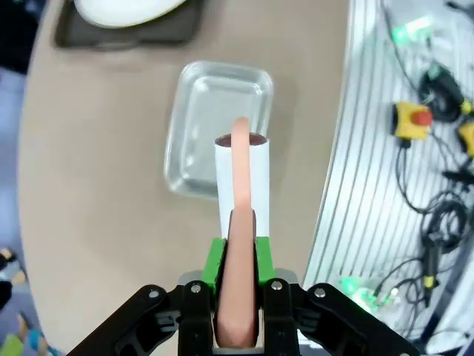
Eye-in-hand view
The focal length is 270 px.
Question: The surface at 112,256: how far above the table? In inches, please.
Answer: 0.0 inches

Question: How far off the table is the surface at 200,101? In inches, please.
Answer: 1.0 inches

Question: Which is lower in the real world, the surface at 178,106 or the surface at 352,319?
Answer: the surface at 178,106

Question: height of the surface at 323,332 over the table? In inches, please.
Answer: 12.9 inches

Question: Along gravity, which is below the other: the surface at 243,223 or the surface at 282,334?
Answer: the surface at 243,223

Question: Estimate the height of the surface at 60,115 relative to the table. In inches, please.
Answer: 0.0 inches

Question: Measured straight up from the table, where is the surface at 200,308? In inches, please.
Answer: 13.0 inches

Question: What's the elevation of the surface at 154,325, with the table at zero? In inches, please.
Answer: 13.0 inches

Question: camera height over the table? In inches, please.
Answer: 16.4 inches

